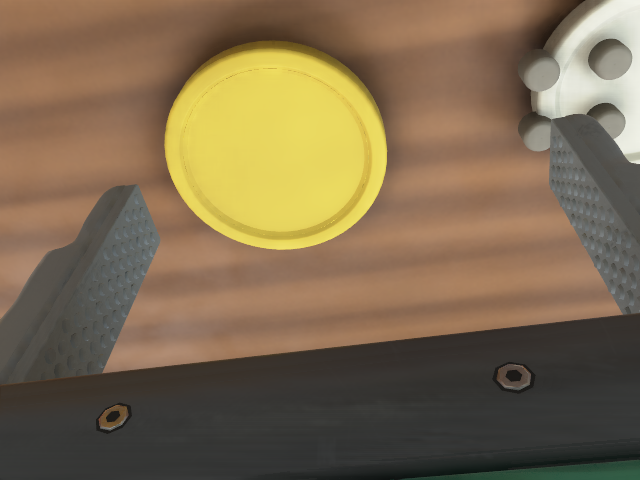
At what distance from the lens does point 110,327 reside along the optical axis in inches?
5.51

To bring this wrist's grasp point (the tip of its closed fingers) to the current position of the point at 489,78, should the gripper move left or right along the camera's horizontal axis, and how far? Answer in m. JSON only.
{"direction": "right", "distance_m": 0.049}

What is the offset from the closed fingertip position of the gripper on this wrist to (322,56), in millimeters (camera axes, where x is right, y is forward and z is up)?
(-5, 18, 41)

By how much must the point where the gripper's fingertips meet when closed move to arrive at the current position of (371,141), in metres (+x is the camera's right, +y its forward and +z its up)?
(0.011, 0.029, 0.016)

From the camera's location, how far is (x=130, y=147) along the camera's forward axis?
0.688ft

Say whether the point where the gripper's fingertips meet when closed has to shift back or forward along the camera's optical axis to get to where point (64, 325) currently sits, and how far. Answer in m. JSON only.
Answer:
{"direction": "back", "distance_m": 0.043}

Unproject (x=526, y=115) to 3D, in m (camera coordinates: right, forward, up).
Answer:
(0.066, 0.189, 0.040)

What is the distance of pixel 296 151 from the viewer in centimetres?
19.8

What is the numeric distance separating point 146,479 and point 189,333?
0.197 meters

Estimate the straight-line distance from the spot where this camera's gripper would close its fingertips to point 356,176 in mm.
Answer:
40

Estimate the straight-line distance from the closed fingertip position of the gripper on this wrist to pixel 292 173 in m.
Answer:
0.042

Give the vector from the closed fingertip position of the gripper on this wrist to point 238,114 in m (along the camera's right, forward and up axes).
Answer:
(-0.032, 0.027, 0.025)

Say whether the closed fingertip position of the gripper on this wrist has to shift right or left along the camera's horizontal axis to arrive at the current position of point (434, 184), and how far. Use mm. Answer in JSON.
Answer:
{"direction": "right", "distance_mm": 35}

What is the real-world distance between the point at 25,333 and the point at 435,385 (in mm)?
84

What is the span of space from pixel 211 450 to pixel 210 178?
0.476ft

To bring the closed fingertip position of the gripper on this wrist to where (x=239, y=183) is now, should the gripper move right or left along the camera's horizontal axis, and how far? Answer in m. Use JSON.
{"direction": "left", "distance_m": 0.034}

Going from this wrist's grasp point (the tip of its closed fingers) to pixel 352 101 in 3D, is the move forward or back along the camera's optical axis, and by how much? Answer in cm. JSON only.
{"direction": "forward", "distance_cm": 2.2}

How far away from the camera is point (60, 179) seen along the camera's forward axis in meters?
0.218

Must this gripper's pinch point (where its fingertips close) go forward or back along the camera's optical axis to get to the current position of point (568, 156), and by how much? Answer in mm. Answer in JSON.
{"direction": "back", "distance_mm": 26}

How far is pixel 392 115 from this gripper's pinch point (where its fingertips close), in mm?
48
